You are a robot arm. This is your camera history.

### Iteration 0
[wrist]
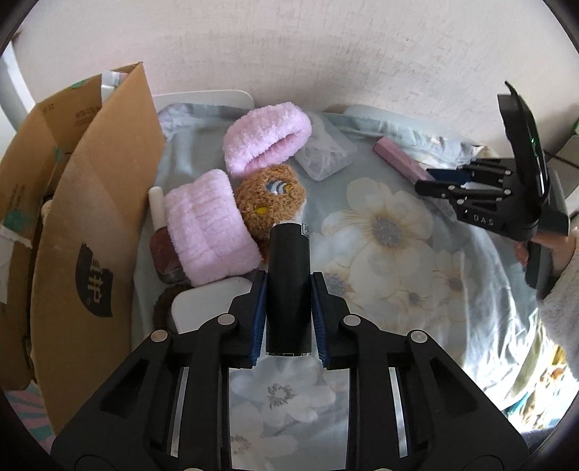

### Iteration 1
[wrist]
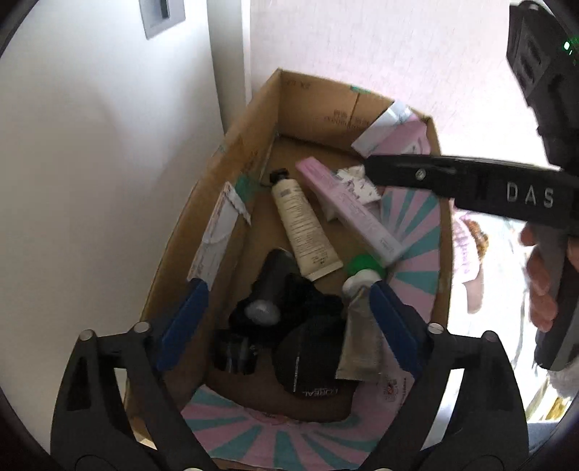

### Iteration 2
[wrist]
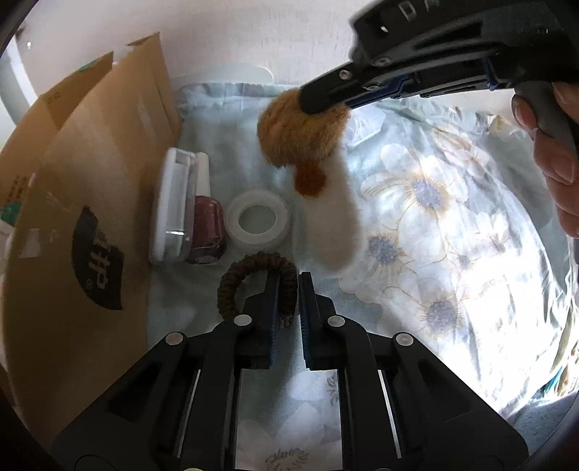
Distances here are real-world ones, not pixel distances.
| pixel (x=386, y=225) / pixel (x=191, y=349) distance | 0.163 m |
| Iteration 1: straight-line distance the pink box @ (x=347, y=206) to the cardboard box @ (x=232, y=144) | 0.117 m |
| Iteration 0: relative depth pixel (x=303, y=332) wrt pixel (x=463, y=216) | -0.072 m |
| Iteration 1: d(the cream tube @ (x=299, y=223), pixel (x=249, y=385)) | 0.157 m |
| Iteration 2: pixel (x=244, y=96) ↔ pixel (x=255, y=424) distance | 0.292 m |
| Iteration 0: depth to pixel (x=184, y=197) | 0.143 m |
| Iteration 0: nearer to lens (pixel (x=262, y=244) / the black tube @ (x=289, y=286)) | The black tube @ (x=289, y=286) |
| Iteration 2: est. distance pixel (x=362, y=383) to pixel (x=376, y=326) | 0.105 m |
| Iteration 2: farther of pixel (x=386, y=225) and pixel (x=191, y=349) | Pixel (x=386, y=225) |
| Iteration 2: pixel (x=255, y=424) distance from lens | 0.111 m |
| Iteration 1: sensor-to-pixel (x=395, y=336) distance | 0.076 m |
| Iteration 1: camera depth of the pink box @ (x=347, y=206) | 0.201 m |
